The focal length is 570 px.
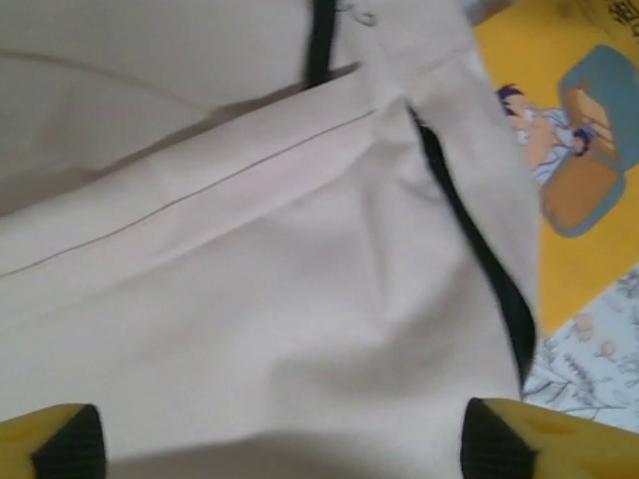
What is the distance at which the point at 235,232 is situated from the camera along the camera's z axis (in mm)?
220

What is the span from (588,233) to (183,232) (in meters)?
0.199

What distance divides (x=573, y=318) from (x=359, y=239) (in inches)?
5.25

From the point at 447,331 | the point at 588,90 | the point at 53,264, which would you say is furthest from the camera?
the point at 588,90

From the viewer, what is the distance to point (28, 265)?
196 millimetres

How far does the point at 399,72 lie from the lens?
24.7cm

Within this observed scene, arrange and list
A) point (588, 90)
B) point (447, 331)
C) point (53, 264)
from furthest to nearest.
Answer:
point (588, 90), point (447, 331), point (53, 264)

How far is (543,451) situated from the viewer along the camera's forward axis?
0.244ft

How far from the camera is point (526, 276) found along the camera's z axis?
0.840ft

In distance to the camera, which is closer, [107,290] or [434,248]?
[107,290]

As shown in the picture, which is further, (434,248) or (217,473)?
(434,248)

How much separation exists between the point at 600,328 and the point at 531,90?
128mm

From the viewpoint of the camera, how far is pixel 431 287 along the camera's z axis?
252 mm

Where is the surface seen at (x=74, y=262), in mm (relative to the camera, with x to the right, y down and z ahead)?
(-89, 9, 201)

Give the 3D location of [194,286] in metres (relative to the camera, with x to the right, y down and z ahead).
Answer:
(-0.048, 0.018, 0.215)

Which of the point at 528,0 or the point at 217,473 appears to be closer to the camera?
the point at 217,473

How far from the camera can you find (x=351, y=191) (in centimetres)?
24.2

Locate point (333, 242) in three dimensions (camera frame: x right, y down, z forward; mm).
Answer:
(5, 1, 237)

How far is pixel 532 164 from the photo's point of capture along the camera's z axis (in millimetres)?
281

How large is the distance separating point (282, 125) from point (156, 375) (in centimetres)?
10.5

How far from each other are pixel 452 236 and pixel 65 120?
0.167 meters

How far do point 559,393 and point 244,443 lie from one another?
0.547 feet

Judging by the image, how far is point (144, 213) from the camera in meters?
0.208
